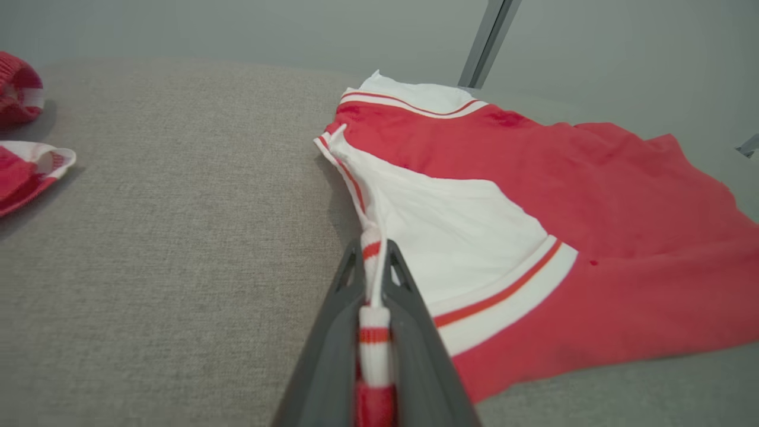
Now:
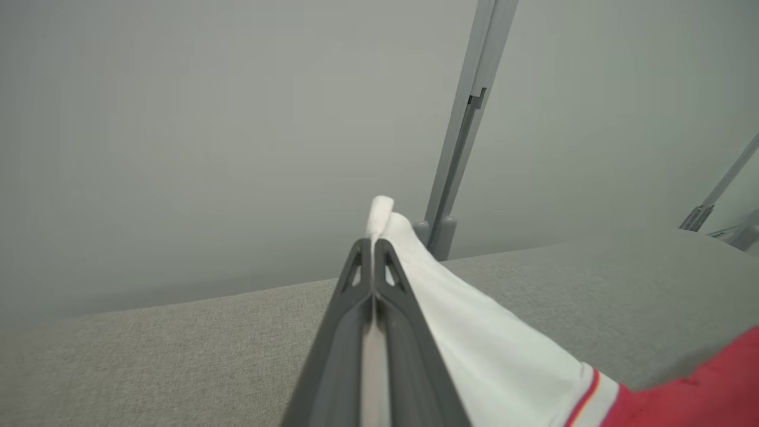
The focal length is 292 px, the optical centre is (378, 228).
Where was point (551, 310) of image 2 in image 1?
[529, 109]
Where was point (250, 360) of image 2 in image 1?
[323, 78]
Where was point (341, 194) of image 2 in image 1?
[390, 46]
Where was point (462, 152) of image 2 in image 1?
[505, 27]
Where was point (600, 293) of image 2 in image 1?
[574, 116]
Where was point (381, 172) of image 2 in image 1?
[428, 31]
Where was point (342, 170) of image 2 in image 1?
[395, 22]
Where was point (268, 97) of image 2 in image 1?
out of view
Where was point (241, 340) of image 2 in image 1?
[317, 72]
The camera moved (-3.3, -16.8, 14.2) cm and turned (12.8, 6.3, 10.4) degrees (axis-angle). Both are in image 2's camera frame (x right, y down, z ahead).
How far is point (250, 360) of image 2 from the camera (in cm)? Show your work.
Match in image 1: (323, 78)
Lens distortion: small
With the camera's turn undone = (323, 78) rotated by (-12.8, -6.3, -10.4) degrees = (275, 164)
Shift in y = 164 - 360 = -196 px
Pixels from centre = 164 - 228 = -64 px
Depth = (focal length * move down - pixels from centre * move ahead) / shift = (292 * (-16.8) - (-64) * 14.2) / (-196) = (-4905.6 - (-908.8)) / (-196) = -3996.8 / (-196) = 20.4 cm
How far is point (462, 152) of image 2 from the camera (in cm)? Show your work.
Match in image 1: (505, 27)
Lens distortion: too large to triangulate
Depth by eye ~ 55.4 cm
